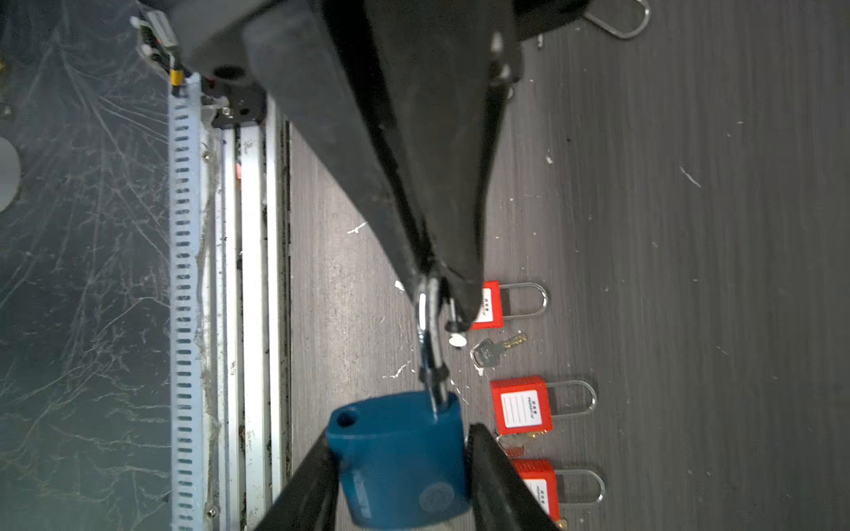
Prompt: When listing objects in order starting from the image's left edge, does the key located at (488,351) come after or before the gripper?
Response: after

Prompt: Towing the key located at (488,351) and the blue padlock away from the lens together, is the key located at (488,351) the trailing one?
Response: no

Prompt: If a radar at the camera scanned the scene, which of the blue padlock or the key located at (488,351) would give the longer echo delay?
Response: the key

